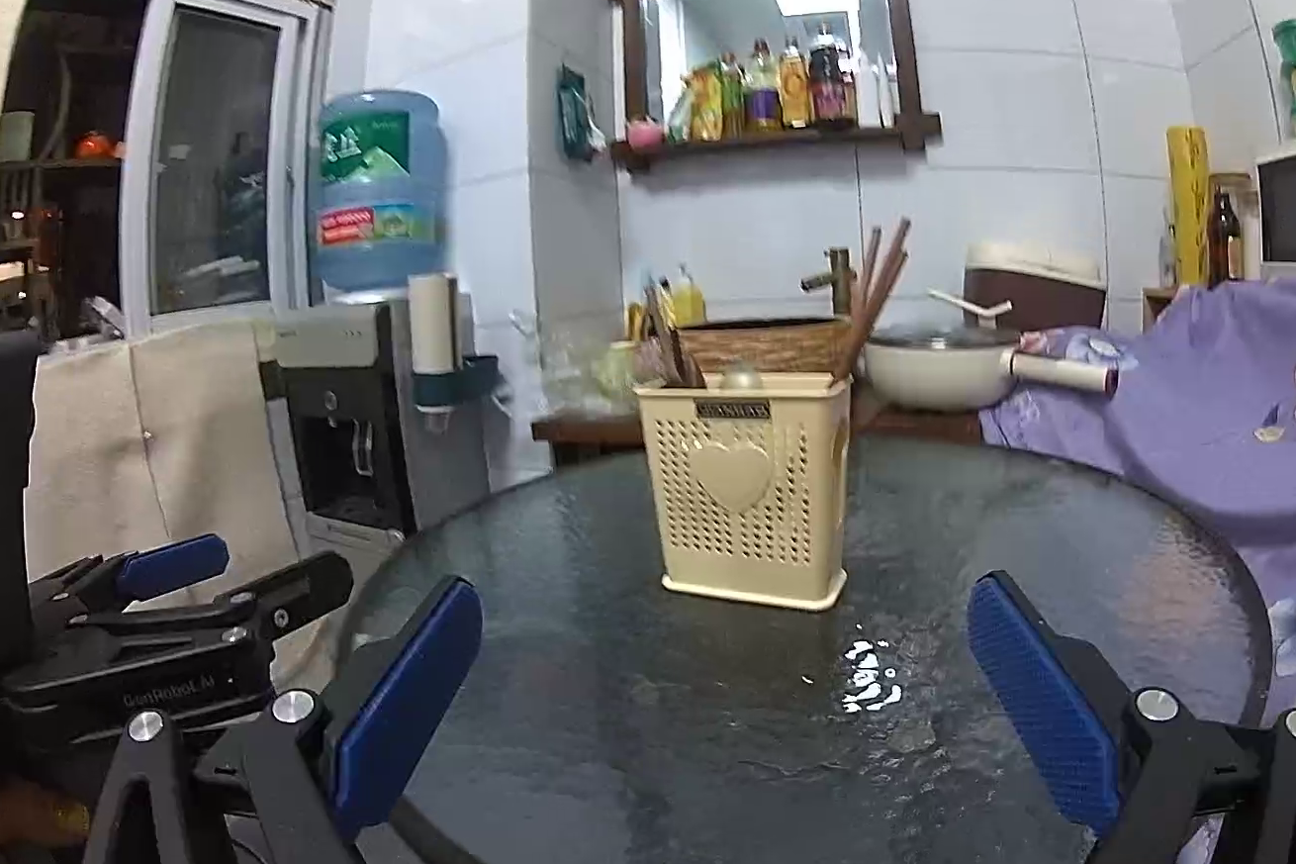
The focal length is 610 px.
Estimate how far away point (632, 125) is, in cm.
133.0
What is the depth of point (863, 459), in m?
0.766
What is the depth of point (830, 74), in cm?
117.8
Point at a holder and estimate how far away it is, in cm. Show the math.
Pixel: (748, 490)
Endpoints: (653, 491), (845, 491)
Apparent size = 845 − 653 = 192 px
True size ≈ 13.8 cm
Depth = focal length × true size ÷ apparent size = 610 × 13.8 ÷ 192 = 43.8 cm
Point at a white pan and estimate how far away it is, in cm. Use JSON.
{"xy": [941, 371], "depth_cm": 92.1}
